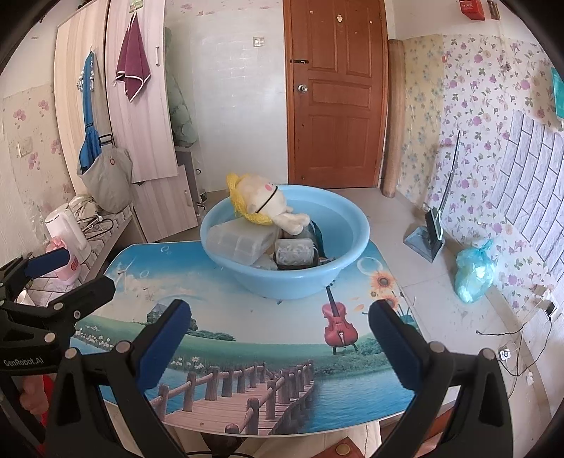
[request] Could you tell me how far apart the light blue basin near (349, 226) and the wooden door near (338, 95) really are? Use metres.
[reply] around 1.563 m
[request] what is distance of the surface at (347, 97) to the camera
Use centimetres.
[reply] around 140.3 cm
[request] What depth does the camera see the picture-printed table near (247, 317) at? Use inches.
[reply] around 11.3 in
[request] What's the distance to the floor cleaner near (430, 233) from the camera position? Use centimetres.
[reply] around 116.5 cm
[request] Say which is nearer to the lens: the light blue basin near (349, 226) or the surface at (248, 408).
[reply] the surface at (248, 408)
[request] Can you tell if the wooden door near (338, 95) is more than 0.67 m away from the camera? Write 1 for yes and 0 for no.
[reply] 1
